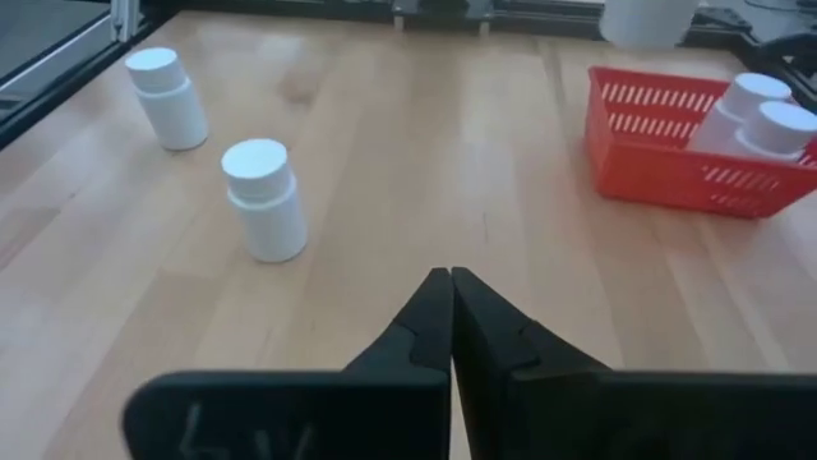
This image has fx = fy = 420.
Input: Give me the width of the small white cylindrical bottle at (262, 184), please. Reply in plain English.
Output: Around 36 millimetres, I'd say.
Input: How wide is the cap at (155, 64) where the fingers would close on it? Reply in plain English.
Output: Maybe 35 millimetres.
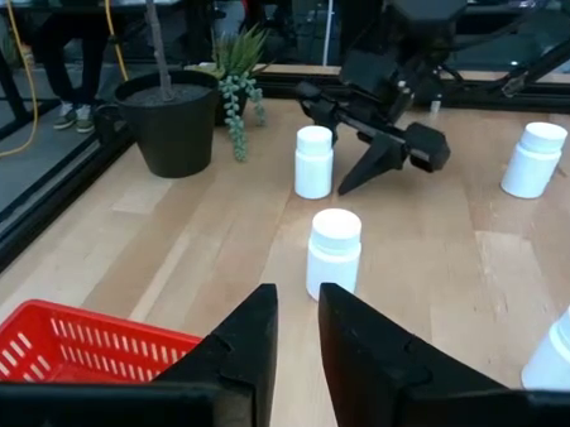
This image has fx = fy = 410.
Input: Give me the width of the bottle at (314, 137), please. Reply in plain English.
Output: Around 36 millimetres, I'd say.
